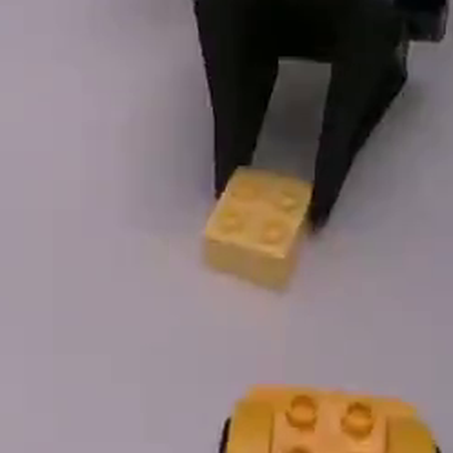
Operator: Does the width of the small yellow block at pixel (253, 233) exceed 7 cm? Answer yes or no.
Robot: no
Operator: From where this photo was taken, how far away is the small yellow block at pixel (253, 233) in cm? Roughly is fine. Just the number.
Robot: 26
